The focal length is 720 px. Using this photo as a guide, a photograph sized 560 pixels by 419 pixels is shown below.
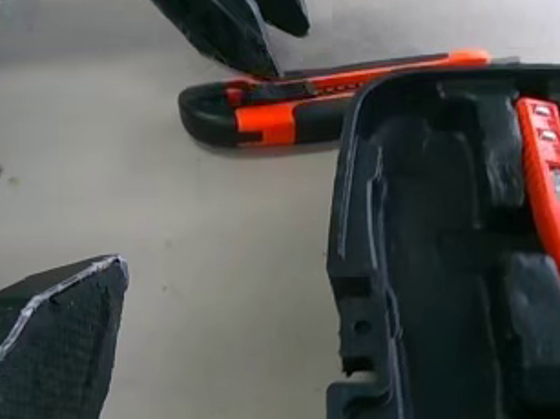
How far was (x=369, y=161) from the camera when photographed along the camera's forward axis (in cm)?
24.8

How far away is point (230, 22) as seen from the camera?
287 mm

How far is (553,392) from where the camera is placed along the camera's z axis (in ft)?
0.62

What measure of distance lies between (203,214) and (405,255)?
76 millimetres

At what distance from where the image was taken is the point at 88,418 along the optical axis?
0.09 meters

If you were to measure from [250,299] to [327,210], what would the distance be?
4.7 cm

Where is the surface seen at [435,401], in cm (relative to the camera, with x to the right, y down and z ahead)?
(4.3, 5.4, 20.0)

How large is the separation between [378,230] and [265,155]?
65 millimetres

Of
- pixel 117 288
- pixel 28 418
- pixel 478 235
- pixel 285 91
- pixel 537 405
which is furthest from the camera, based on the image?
pixel 285 91

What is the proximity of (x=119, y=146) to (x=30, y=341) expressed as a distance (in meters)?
0.22

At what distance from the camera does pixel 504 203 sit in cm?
23.9

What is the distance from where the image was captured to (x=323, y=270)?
0.24 metres

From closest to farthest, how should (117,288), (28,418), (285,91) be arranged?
1. (28,418)
2. (117,288)
3. (285,91)

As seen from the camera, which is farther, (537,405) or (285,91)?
(285,91)

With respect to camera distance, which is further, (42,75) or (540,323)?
(42,75)

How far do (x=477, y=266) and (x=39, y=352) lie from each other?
0.18 m

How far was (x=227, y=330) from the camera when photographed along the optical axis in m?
0.23

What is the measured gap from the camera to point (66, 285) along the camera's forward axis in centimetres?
8.4

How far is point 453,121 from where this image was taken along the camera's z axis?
272mm

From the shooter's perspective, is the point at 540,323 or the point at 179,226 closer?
the point at 540,323

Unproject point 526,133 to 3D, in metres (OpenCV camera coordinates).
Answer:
(0.088, -0.027, 0.252)

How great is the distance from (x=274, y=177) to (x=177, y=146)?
0.04m

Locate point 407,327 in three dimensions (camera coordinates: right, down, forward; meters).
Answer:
(0.039, 0.035, 0.215)
